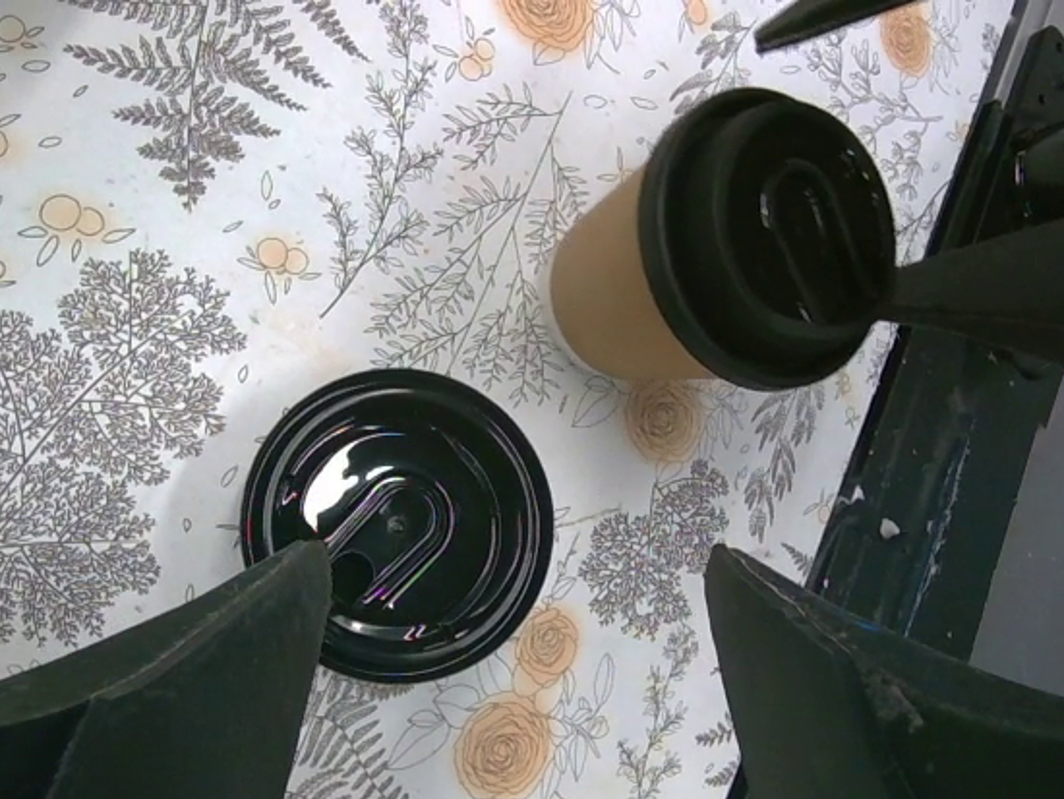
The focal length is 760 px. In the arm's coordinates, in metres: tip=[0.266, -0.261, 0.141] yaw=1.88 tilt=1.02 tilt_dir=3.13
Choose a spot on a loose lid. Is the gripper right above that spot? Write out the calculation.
Loose lid: pixel (395, 523)
Going straight down, the gripper lands at: (384, 547)
Offset right in the picture ≈ 0.003 m
Offset up in the picture ≈ 0.007 m
Picture right, in the arm's axes = (cos(yaw), sin(yaw)) = (cos(1.88), sin(1.88)) = (-0.304, 0.953)
Picture up, in the arm's axes = (-sin(yaw), cos(yaw)) = (-0.953, -0.304)
Move = offset right × picture right + offset up × picture up = 0.003 × (-0.304, 0.953) + 0.007 × (-0.953, -0.304) = (-0.008, 0.001) m
Goal = tip + move = (0.266, -0.261) + (-0.008, 0.001) = (0.258, -0.260) m
Length of the move = √((-0.008)² + 0.001²) = 0.008 m
Lined up (within 0.02 m)? 0.008 < 0.02, so yes
